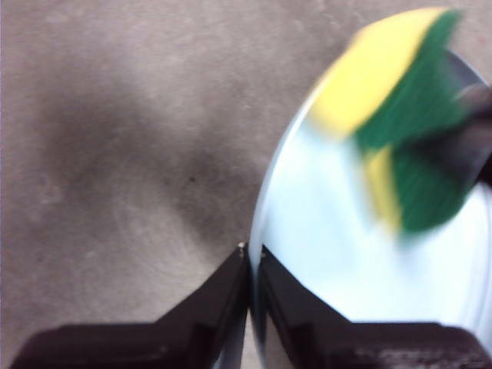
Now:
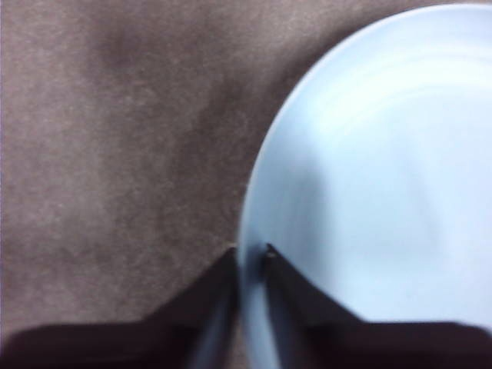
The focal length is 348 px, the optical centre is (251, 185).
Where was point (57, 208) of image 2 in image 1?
out of view
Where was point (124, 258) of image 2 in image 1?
out of view
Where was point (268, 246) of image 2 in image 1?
on the gripper
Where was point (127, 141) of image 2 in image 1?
out of view
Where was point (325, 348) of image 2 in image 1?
on the gripper
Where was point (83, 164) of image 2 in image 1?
out of view
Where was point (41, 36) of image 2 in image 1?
out of view
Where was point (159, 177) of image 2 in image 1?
out of view
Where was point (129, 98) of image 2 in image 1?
out of view
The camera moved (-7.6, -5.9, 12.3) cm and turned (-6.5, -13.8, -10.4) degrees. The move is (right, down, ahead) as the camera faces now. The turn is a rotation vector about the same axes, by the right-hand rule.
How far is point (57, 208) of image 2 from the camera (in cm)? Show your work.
Same point in image 1: out of view, so can't triangulate
Estimated depth: about 15.2 cm
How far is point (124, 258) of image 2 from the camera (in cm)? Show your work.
Same point in image 1: out of view, so can't triangulate
Estimated depth: about 15.1 cm
